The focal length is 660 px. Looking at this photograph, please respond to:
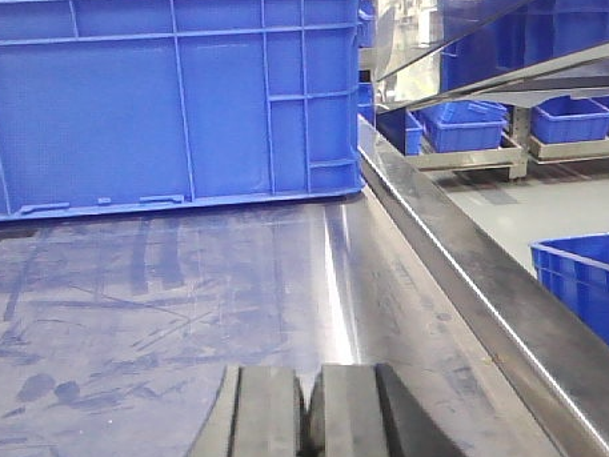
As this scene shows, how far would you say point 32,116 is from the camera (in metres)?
0.480

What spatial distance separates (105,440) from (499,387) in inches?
6.40

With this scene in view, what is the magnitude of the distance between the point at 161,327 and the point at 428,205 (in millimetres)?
229

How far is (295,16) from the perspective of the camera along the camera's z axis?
0.484m

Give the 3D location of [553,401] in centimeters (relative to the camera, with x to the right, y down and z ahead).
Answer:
(9.6, 6.7, 25.6)

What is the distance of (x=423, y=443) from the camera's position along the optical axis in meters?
0.088

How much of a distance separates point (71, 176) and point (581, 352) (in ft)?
1.231

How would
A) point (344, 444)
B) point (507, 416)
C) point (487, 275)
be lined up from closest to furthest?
point (344, 444) < point (507, 416) < point (487, 275)

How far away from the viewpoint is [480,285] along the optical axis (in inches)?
13.95

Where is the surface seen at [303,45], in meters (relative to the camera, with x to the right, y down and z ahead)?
(-0.001, -0.135, 0.492)

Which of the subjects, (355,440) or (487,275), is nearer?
(355,440)

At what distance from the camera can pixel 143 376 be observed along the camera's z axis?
302 mm

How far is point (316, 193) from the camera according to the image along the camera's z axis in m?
0.527

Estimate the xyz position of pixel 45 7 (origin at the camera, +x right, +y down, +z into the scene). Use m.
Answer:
(-0.178, -0.153, 0.460)

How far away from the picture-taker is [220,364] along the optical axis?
31.0 centimetres

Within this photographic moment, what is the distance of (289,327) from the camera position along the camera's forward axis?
0.342 meters

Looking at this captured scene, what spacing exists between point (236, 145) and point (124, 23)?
0.385 ft

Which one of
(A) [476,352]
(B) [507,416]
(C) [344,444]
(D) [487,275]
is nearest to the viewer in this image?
(C) [344,444]

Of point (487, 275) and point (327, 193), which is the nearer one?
point (487, 275)

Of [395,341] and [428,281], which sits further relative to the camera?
[428,281]

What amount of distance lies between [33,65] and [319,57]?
0.671 feet

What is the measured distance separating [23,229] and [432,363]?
13.52 inches

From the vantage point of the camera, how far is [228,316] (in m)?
0.356
